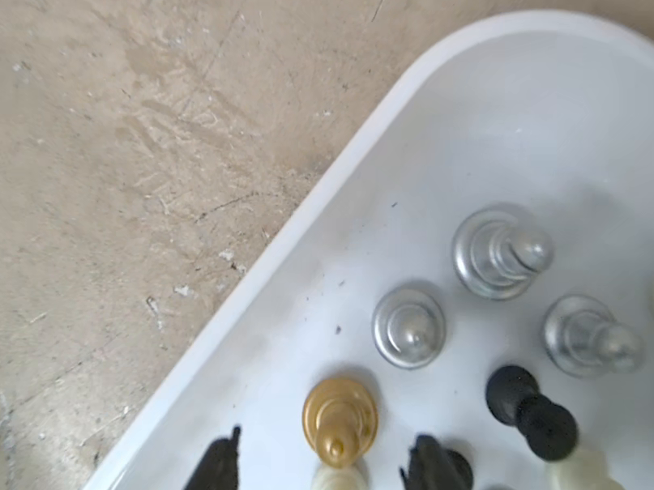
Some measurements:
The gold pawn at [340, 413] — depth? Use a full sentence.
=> The camera is separated from the gold pawn at [340, 413] by 18.2 centimetres.
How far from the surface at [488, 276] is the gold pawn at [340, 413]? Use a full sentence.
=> The straight-line distance between the gold pawn at [340, 413] and the surface at [488, 276] is 6.3 centimetres.
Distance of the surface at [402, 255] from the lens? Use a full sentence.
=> Seen from the camera, the surface at [402, 255] lies at a depth of 20.3 centimetres.
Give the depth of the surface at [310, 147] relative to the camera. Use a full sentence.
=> The camera sees the surface at [310, 147] at a depth of 20.9 centimetres.
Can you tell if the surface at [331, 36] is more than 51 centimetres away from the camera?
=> No
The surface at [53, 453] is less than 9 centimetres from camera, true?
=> No
